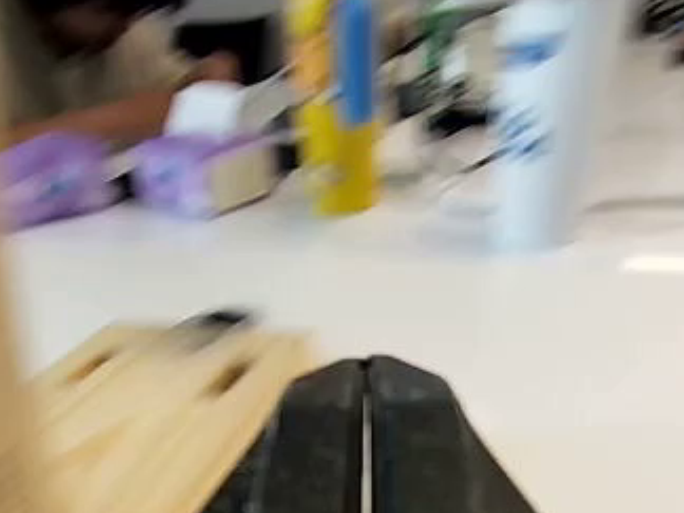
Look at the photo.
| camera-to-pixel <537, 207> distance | 498 millimeters. |
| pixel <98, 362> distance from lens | 352 millimeters. |
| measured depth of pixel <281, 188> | 740 millimeters. |
